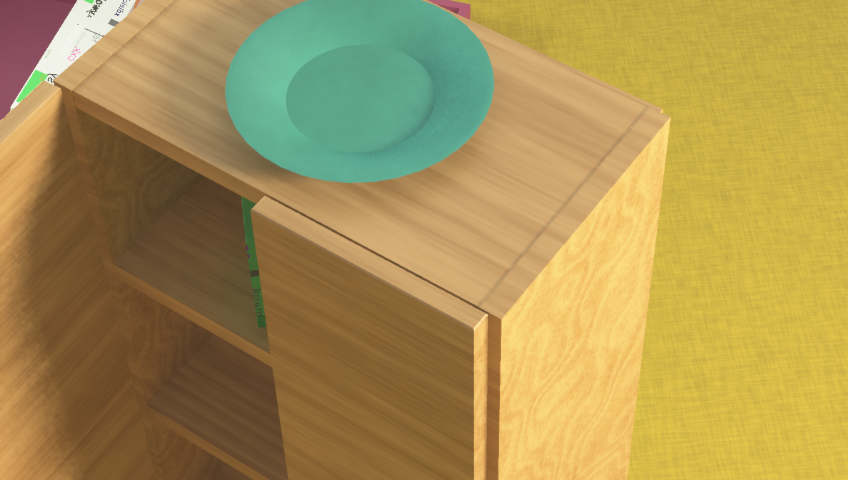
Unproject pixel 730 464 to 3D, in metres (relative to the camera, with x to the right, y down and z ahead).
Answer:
(0.295, 0.216, 1.764)

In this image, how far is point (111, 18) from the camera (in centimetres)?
193.4

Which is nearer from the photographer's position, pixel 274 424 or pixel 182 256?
pixel 182 256

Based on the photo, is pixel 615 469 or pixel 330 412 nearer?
pixel 330 412

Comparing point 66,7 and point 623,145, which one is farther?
point 66,7

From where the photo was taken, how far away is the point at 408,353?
1066 millimetres

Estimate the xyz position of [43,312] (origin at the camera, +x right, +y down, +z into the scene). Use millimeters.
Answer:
(-254, 48, 1222)

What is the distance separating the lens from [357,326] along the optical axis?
108.1 cm

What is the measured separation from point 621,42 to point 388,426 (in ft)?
3.566

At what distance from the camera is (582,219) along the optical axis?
1.054 metres

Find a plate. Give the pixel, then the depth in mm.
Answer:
(359,88), 1120 mm

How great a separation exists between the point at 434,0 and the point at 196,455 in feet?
2.320

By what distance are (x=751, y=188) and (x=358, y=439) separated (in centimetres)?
92.3

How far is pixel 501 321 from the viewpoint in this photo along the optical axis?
1010 millimetres

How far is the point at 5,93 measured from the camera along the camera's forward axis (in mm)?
2102

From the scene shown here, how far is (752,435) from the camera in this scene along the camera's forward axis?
1785 millimetres

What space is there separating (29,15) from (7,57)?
0.073 m

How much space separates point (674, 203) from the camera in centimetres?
197.9
